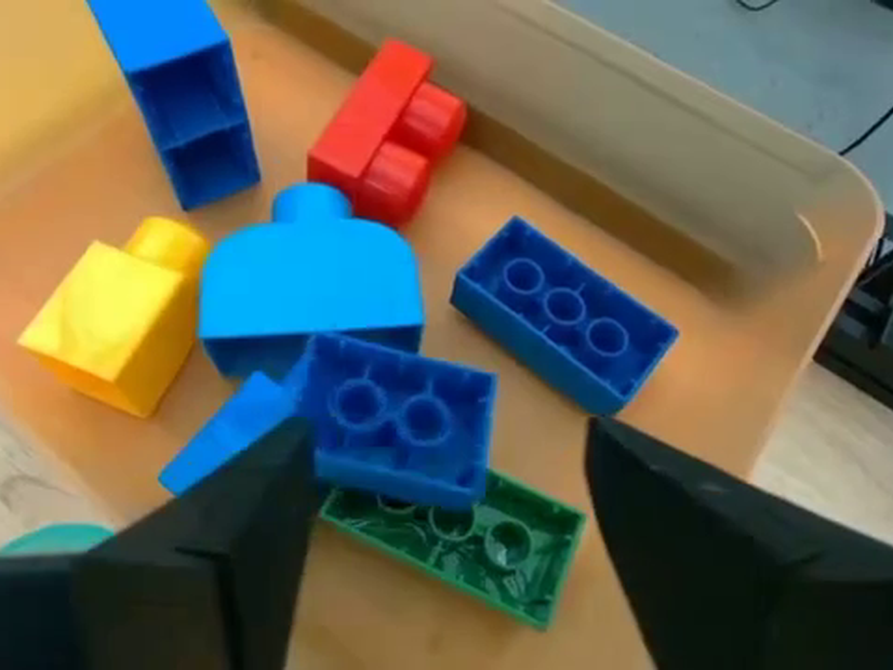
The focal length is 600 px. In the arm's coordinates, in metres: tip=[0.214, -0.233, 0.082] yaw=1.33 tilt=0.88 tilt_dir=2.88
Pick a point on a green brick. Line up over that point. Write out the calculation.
Green brick: pixel (451, 531)
Spot straight below the gripper: (441, 490)
Offset right in the image ≈ 0.006 m
Offset up in the image ≈ -0.003 m
Image right, in the arm's axes = (cos(yaw), sin(yaw)) = (cos(1.33), sin(1.33)) = (0.238, 0.971)
Image up, in the arm's axes = (-sin(yaw), cos(yaw)) = (-0.971, 0.238)
Move = offset right · image right + offset up · image up = 0.006 · (0.238, 0.971) + (-0.003) · (-0.971, 0.238) = (0.004, 0.005) m
Goal = tip + move = (0.214, -0.233) + (0.004, 0.005) = (0.218, -0.228) m
Length of the move = √(0.004² + 0.005²) = 0.006 m
Lined up already (within 0.02 m)? 0.006 < 0.02, so yes
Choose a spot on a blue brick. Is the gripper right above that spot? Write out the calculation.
Blue brick: pixel (400, 419)
Spot straight below the gripper: (441, 490)
Offset right in the image ≈ -0.009 m
Offset up in the image ≈ 0.015 m
Image right, in the arm's axes = (cos(yaw), sin(yaw)) = (cos(1.33), sin(1.33)) = (0.238, 0.971)
Image up, in the arm's axes = (-sin(yaw), cos(yaw)) = (-0.971, 0.238)
Move = offset right · image right + offset up · image up = -0.009 · (0.238, 0.971) + 0.015 · (-0.971, 0.238) = (-0.017, -0.005) m
Goal = tip + move = (0.214, -0.233) + (-0.017, -0.005) = (0.197, -0.238) m
Length of the move = √((-0.017)² + (-0.005)²) = 0.018 m
Lined up (within 0.02 m)? 0.018 < 0.02, so yes
